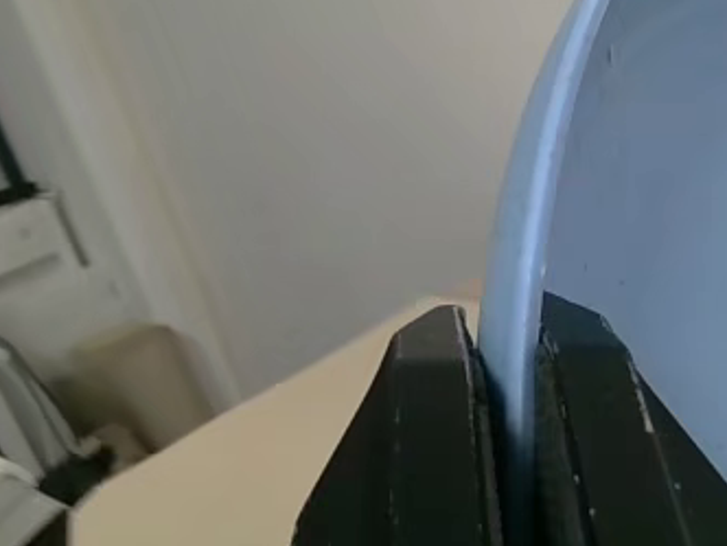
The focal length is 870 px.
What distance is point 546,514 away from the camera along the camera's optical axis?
70mm

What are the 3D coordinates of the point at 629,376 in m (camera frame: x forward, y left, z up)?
(0.072, -0.022, -0.009)

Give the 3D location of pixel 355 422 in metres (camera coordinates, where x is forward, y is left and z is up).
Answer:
(0.073, 0.001, -0.012)

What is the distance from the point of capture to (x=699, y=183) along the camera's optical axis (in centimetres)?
13.1

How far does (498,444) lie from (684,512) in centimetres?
1.8

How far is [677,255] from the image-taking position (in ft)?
0.42

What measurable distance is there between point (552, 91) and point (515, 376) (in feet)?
0.10

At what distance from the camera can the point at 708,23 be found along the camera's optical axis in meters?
0.13

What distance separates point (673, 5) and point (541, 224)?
64 mm

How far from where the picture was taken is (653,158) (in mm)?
126

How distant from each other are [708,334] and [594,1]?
61 millimetres

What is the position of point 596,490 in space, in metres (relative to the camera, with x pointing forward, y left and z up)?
(0.065, -0.018, -0.016)

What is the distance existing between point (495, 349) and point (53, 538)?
0.567 feet

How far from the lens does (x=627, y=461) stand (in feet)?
0.22

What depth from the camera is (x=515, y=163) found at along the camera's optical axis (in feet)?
0.29

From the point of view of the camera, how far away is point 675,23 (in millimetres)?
126

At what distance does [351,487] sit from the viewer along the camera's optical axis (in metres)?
0.07
